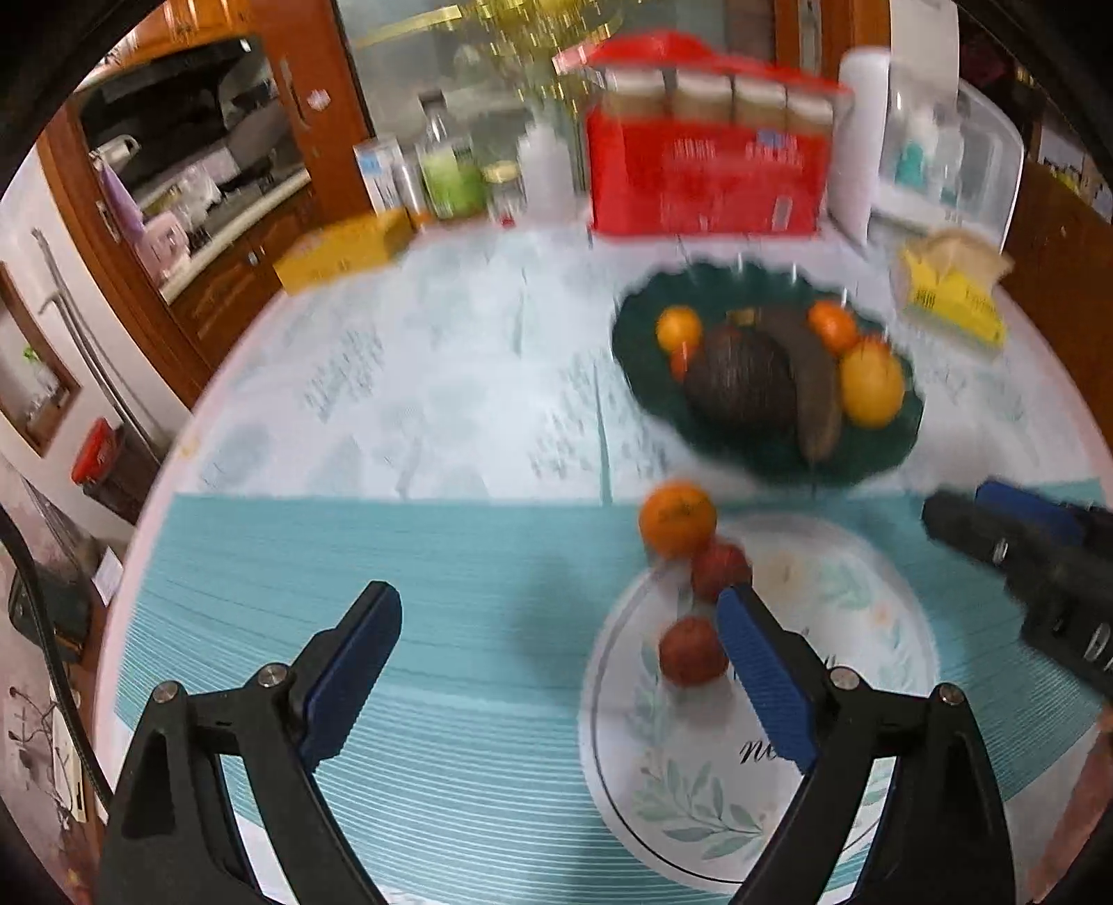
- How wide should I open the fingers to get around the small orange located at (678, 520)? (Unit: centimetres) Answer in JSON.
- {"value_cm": 3.8}
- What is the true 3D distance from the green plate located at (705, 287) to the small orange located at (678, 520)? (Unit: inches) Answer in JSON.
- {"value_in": 9.3}
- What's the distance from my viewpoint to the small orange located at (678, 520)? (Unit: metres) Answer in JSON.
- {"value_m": 0.194}
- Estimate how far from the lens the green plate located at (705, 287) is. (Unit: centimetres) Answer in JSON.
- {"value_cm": 32.8}
